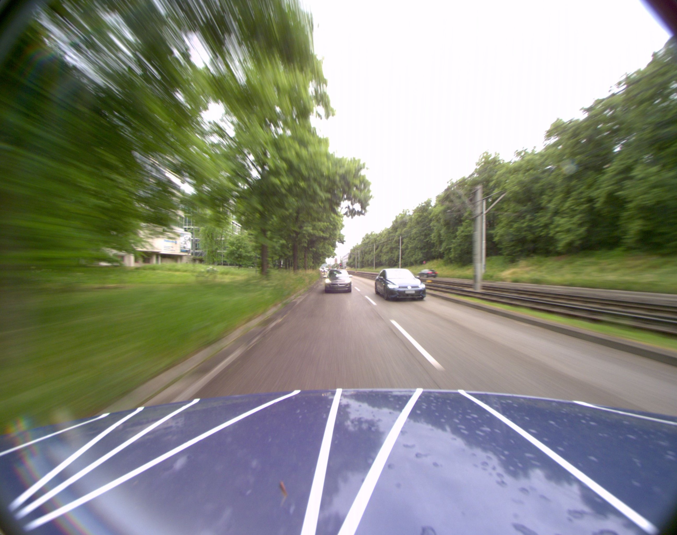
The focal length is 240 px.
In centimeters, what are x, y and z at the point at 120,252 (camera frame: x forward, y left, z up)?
(443, 408, 33)

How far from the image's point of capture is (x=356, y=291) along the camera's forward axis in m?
16.7

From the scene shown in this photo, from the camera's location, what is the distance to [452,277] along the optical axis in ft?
125

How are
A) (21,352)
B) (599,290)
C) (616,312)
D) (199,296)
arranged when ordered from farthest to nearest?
1. (599,290)
2. (616,312)
3. (199,296)
4. (21,352)

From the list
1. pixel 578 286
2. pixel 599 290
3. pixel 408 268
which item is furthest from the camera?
pixel 408 268

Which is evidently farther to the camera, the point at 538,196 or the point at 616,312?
the point at 538,196

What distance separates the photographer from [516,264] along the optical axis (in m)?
29.7

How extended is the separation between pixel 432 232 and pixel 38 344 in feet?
202

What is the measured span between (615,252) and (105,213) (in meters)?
33.6

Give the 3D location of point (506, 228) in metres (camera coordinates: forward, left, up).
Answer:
(31.97, -22.45, 5.64)

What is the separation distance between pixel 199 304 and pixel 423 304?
846cm

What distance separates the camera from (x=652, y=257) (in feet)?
59.8

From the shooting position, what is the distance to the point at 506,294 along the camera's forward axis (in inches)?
571

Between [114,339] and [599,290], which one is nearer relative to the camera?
[114,339]

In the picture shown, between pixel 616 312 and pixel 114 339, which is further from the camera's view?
pixel 616 312

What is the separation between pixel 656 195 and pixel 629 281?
6.14 m

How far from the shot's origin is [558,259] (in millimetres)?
25940

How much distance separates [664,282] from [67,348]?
26.8 meters

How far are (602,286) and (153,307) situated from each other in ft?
90.1

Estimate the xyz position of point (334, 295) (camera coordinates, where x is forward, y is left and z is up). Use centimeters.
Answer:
(1418, 32, -152)

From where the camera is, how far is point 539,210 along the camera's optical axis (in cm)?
2916

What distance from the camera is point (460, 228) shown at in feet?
127

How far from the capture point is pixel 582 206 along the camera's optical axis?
26.8 meters
